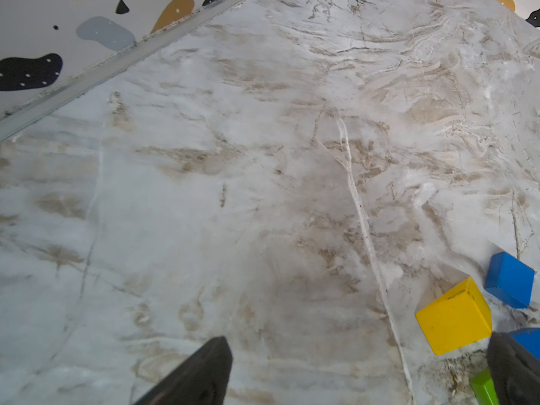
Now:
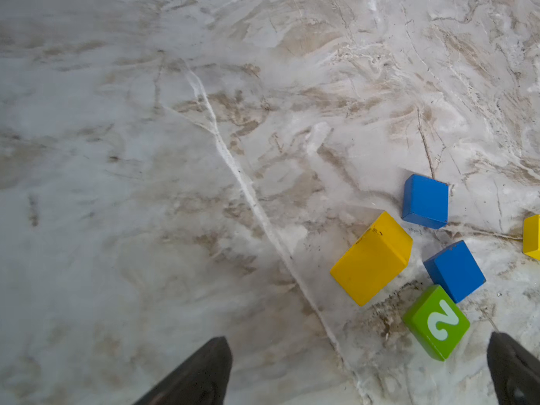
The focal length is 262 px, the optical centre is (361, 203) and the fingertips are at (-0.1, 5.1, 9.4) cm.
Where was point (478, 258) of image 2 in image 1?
out of view
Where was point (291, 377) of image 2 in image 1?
[368, 396]
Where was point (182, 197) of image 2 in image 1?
[317, 215]
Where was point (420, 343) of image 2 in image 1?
out of view
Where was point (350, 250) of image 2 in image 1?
[437, 302]
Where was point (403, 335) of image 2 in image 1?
[468, 397]
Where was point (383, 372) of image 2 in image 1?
out of view
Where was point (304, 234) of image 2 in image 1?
[400, 274]
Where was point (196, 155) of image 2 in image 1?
[332, 185]
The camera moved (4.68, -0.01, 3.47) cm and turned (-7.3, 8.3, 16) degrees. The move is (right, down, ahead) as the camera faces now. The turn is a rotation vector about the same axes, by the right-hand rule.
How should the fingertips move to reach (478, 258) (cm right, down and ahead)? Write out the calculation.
Match in image 1: out of view, so can't triangulate
Depth by eye ~ 20.2 cm
Right of the camera ~ 9.0 cm
Down from the camera ~ 3.9 cm
From the fingertips = (right, down, depth) - fingertips = (9.0, 3.9, 20.2) - (-0.1, 5.1, 9.4) = (9.1, -1.2, 10.8) cm
Between the fingers? no
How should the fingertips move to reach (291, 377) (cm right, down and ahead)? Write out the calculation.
Match in image 1: (368, 396)
Lens distortion: small
With the camera's turn undone = (368, 396) rotated by (7.3, -8.3, -16) degrees = (376, 345)
Parallax in x = 376 - 291 = 85 px
Pixels from centre = 376 - 361 = 15 px
Depth = (focal length * move right - pixels from centre * move ahead) / parallax = (262 * 4.68 - 15 * 3.47) / 85 = (1226.16 - 52.05) / 85 = 1174.11 / 85 = 13.8 cm
Right of the camera ~ -3.7 cm
Down from the camera ~ 8.5 cm
From the fingertips = (right, down, depth) - fingertips = (-3.7, 8.5, 13.8) - (-0.1, 5.1, 9.4) = (-3.6, 3.4, 4.4) cm
Between the fingers? no
